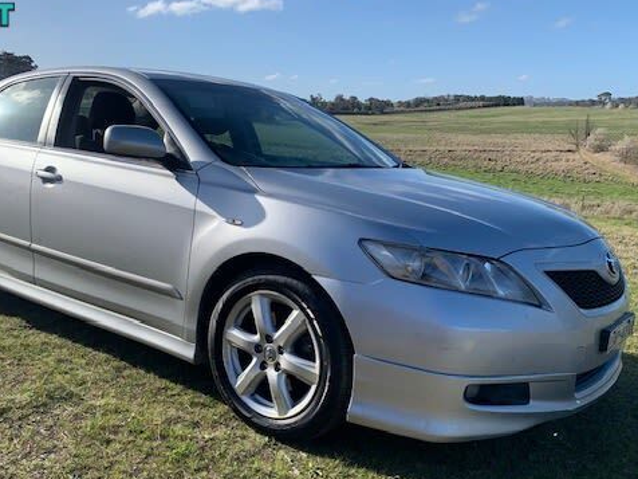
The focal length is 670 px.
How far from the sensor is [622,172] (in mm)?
48260

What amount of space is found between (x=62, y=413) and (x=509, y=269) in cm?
209

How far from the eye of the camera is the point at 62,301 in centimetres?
378

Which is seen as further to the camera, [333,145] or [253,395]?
[333,145]

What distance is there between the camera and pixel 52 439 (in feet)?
9.09

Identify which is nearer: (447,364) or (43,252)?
(447,364)

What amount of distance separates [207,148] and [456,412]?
172 centimetres

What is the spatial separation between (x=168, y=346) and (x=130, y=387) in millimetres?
331

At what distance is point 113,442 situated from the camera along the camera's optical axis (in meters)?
2.79

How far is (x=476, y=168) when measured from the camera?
47.0 m

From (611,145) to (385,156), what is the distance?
63894 millimetres

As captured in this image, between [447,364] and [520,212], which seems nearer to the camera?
[447,364]

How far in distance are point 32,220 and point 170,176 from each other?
1.13 metres

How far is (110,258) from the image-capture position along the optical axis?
11.3 ft

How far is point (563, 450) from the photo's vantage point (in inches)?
121

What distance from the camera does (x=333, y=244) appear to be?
2.74 metres

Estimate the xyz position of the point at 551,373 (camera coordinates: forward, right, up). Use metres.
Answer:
(2.71, 0.92, -0.54)

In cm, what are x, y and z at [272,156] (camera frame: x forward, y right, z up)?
(355, -25, 44)

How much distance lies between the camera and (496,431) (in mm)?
2643

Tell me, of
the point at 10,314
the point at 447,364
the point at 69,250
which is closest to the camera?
the point at 447,364

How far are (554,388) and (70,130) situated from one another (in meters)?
2.94

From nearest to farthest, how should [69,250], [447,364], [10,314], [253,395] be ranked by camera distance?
[447,364]
[253,395]
[69,250]
[10,314]

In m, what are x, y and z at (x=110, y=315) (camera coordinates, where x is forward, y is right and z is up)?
(3.53, -1.12, -0.41)
